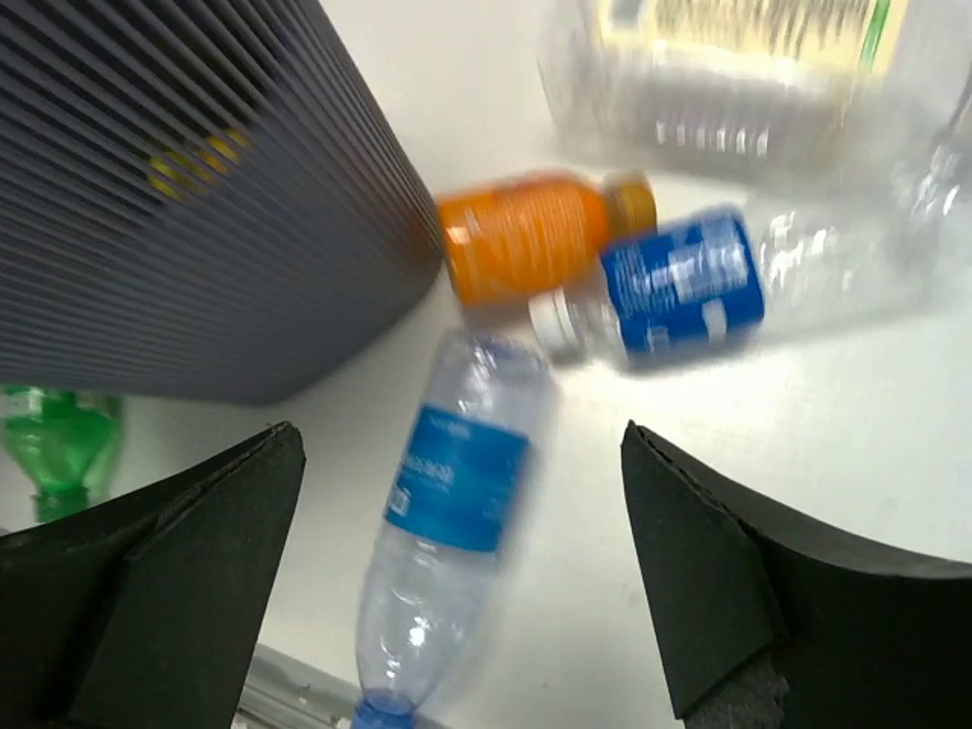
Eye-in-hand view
Operator: If the arm on the image's right takes whichever of the two is further right, which does it take, the green bottle seen at x=58, y=432 or the orange bottle seen at x=524, y=236?
Robot: the orange bottle
Operator: After turning the picture upside down, would the green bottle seen at x=58, y=432 end up nearer the bottom edge than the orange bottle seen at x=524, y=236?
Robot: no
Operator: After rotating the image 180 degrees, does the green bottle seen at x=58, y=432 appear to the left of the orange bottle seen at x=524, y=236?
Robot: no
Operator: Would a line sliding down from the top of the photo reach the green bottle seen at x=58, y=432 before the orange bottle seen at x=524, y=236?
Robot: no
